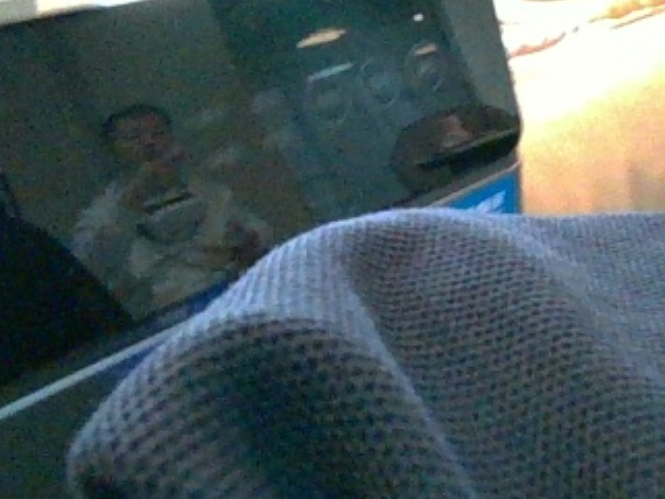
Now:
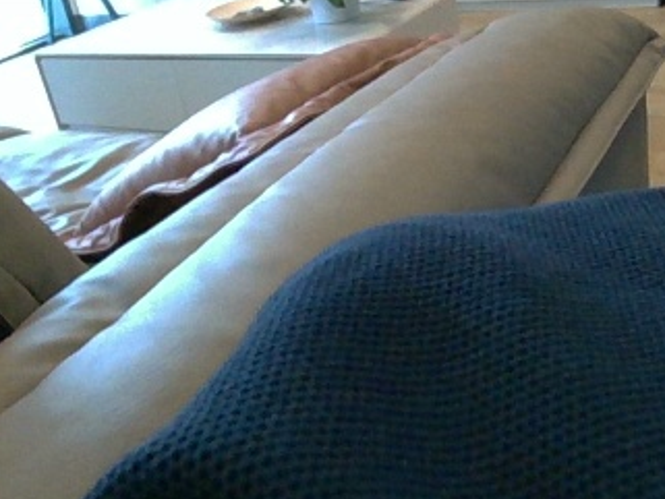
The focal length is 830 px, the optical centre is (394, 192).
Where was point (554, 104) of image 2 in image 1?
out of view
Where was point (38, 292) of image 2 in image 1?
hidden
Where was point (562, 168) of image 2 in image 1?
out of view
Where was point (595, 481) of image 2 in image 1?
on the gripper
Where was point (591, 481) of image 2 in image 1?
on the gripper
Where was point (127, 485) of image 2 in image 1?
on the gripper
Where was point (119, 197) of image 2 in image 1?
hidden
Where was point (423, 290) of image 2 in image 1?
moved
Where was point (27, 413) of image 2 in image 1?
hidden
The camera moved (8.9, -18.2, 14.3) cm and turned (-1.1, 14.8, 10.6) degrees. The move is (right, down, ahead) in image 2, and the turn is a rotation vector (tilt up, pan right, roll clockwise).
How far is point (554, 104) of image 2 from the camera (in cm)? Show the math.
Same point in image 1: out of view, so can't triangulate
Depth by eye ≈ 79.1 cm
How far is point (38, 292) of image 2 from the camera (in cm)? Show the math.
Same point in image 1: hidden, so can't triangulate
Depth by eye ≈ 65.3 cm
